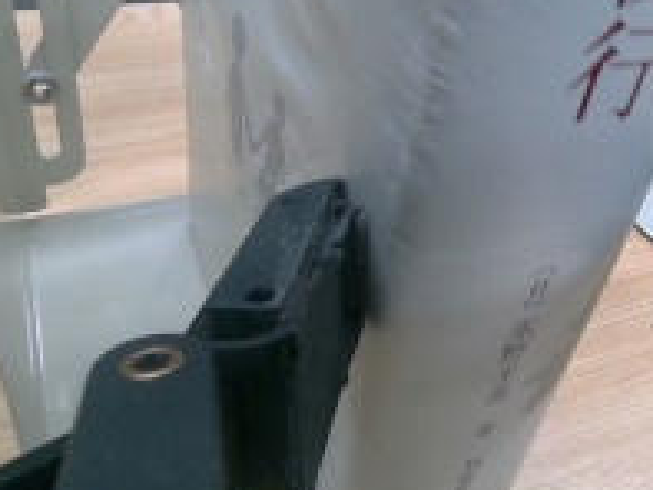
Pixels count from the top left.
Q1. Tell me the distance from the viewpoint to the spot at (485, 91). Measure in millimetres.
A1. 69 millimetres, roughly.

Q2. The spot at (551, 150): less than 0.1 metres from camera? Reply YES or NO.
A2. YES

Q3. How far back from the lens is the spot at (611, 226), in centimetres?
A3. It's roughly 8.3 centimetres from the lens.

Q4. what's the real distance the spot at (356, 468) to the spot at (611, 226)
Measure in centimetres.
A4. Close to 5.3 centimetres.

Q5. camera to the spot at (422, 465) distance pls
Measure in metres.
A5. Around 0.103 metres.

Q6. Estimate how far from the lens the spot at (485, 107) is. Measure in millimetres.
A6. 70 millimetres or so.

